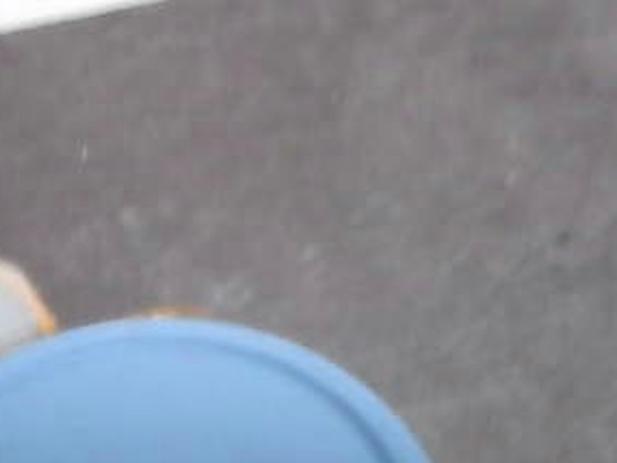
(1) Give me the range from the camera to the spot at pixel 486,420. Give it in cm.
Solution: ~38.0 centimeters.
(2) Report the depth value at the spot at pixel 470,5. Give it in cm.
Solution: ~63.4 centimeters.
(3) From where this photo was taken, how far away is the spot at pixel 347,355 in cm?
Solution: ~39.9 centimeters.
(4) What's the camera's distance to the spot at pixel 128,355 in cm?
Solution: ~9.8 centimeters.
